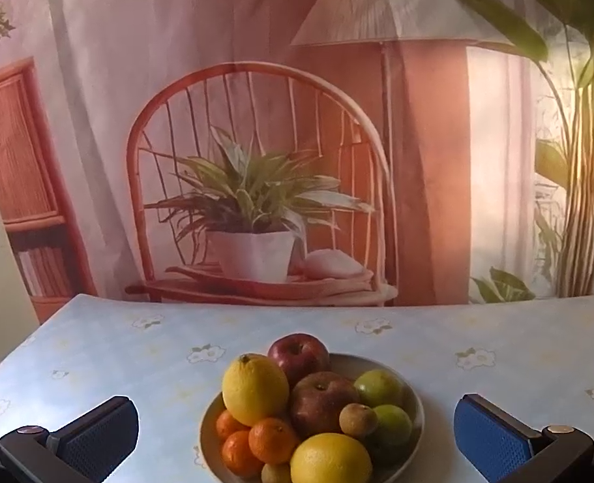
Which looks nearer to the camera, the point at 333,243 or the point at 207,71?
the point at 207,71

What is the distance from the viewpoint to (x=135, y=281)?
824mm

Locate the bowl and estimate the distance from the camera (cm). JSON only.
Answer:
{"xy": [387, 476], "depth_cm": 34.0}

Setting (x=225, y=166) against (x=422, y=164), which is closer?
(x=422, y=164)

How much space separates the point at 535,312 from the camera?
1.790 ft

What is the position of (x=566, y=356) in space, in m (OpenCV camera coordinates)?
(0.290, 0.117, 0.454)

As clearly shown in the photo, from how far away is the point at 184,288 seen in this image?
80.4 cm

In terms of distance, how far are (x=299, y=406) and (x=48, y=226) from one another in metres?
0.65

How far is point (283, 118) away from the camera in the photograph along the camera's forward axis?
0.65 m

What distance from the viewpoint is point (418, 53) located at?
1.890ft

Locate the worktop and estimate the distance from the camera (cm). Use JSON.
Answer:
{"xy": [548, 371], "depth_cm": 44.0}

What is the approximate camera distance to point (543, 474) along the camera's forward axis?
0.07 m

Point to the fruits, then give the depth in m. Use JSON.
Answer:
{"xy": [313, 416], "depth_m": 0.364}

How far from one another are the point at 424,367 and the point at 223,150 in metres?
0.41

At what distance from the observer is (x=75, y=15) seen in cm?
63.5

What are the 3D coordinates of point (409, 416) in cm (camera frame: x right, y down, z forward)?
(9.7, 14.9, 39.3)

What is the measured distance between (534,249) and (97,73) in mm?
701

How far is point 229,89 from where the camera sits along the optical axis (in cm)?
64.4

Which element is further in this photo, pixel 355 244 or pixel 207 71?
pixel 355 244

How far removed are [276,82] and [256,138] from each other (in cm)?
8.4
